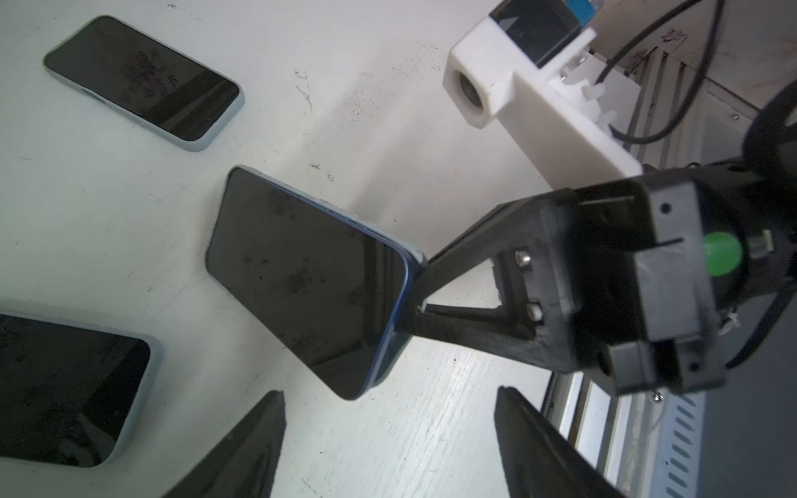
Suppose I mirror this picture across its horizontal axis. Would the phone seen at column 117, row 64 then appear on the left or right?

Left

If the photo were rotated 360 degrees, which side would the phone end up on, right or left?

Left

